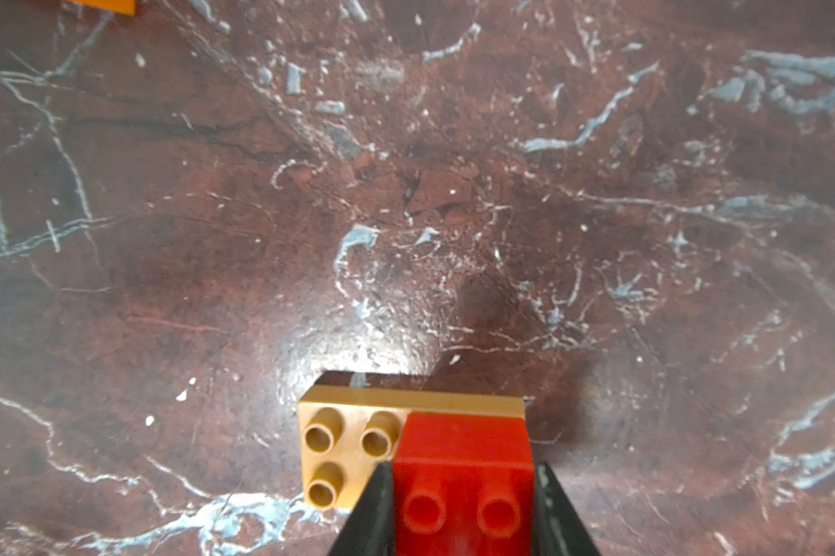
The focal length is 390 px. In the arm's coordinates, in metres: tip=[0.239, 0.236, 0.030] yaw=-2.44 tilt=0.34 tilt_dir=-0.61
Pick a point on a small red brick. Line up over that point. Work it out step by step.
Small red brick: pixel (463, 496)
Spot straight below the gripper: (462, 481)
Offset right in the image ≈ 0.002 m
Offset up in the image ≈ 0.004 m
Image right, in the arm's axes = (cos(yaw), sin(yaw)) = (cos(-2.44), sin(-2.44)) = (-0.764, -0.645)
Image up, in the arm's axes = (-sin(yaw), cos(yaw)) = (0.645, -0.764)
Move = offset right × image right + offset up × image up = 0.002 × (-0.764, -0.645) + 0.004 × (0.645, -0.764) = (0.001, -0.004) m
Goal = tip + move = (0.239, 0.236) + (0.001, -0.004) = (0.240, 0.232) m
Length of the move = √(0.001² + (-0.004)²) = 0.004 m
Lined up before moving (within 0.02 m)? 0.004 < 0.02, so yes
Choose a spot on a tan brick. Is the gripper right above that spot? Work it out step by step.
Tan brick: pixel (334, 446)
Spot straight below the gripper: (462, 481)
Offset right in the image ≈ -0.037 m
Offset up in the image ≈ 0.000 m
Image right, in the arm's axes = (cos(yaw), sin(yaw)) = (cos(-2.44), sin(-2.44)) = (-0.764, -0.645)
Image up, in the arm's axes = (-sin(yaw), cos(yaw)) = (0.645, -0.764)
Move = offset right × image right + offset up × image up = -0.037 × (-0.764, -0.645) + 0.000 × (0.645, -0.764) = (0.028, 0.024) m
Goal = tip + move = (0.239, 0.236) + (0.028, 0.024) = (0.267, 0.260) m
Length of the move = √(0.028² + 0.024²) = 0.037 m
Lined up (within 0.02 m)? 0.037 ≥ 0.02, so no
